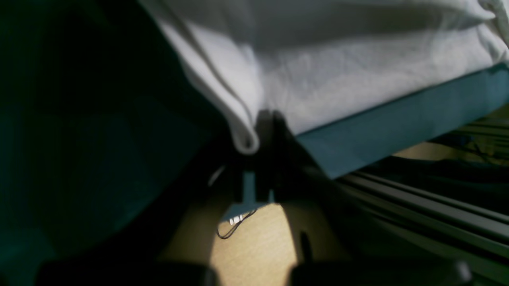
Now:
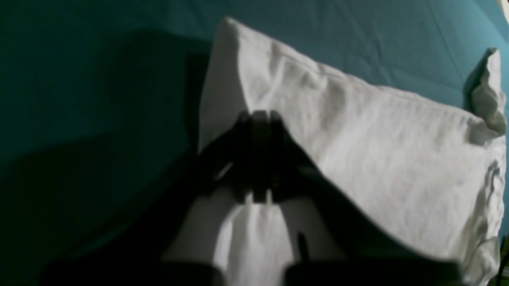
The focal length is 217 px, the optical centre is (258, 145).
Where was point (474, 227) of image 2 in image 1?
out of view
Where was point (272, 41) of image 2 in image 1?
out of view
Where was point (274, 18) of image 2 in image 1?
out of view
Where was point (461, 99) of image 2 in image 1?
out of view
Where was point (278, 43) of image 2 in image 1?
out of view
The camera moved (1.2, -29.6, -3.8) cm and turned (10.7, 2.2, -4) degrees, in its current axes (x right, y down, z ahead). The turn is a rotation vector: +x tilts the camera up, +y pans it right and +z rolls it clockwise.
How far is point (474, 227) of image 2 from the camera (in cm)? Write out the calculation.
Match in image 1: out of view, so can't triangulate
Estimated depth ≈ 34.2 cm
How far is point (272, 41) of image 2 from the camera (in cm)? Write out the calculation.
Match in image 1: out of view, so can't triangulate
Estimated depth ≈ 12.8 cm
